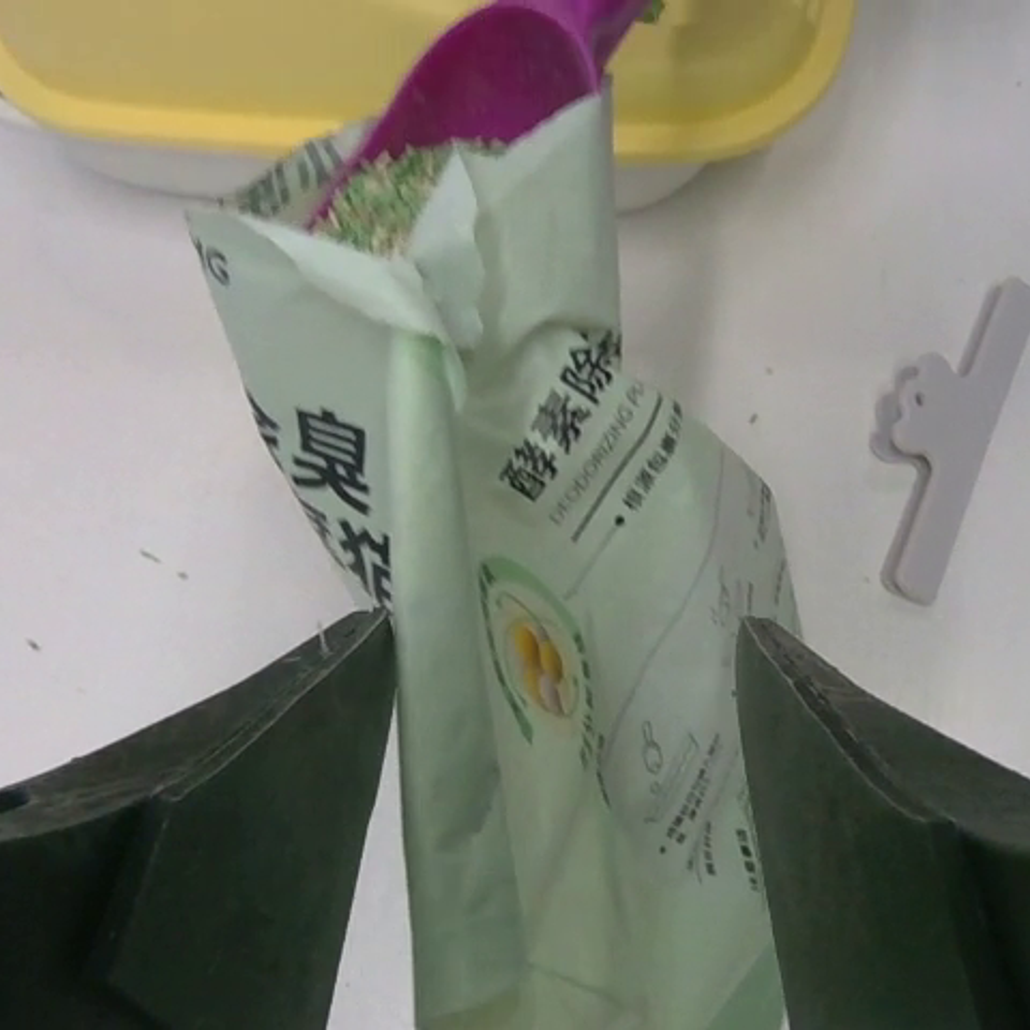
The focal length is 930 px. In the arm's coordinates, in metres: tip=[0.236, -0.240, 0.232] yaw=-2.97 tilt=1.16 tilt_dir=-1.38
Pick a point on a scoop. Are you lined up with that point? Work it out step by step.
Scoop: at (518, 63)
Going straight down, the gripper lands at: (597, 679)
Offset right in the image ≈ -0.017 m
Offset up in the image ≈ 0.146 m
Image right, in the arm's axes = (cos(yaw), sin(yaw)) = (cos(-2.97), sin(-2.97)) = (-0.985, -0.171)
Image up, in the arm's axes = (-sin(yaw), cos(yaw)) = (0.171, -0.985)
Move = offset right * image right + offset up * image up = -0.017 * (-0.985, -0.171) + 0.146 * (0.171, -0.985) = (0.042, -0.141) m
New position = tip + move = (0.236, -0.240) + (0.042, -0.141) = (0.278, -0.381) m
Length of the move = sqrt(0.042^2 + (-0.141)^2) = 0.147 m
Lined up (within 0.02 m)? 0.147 >= 0.02, so no
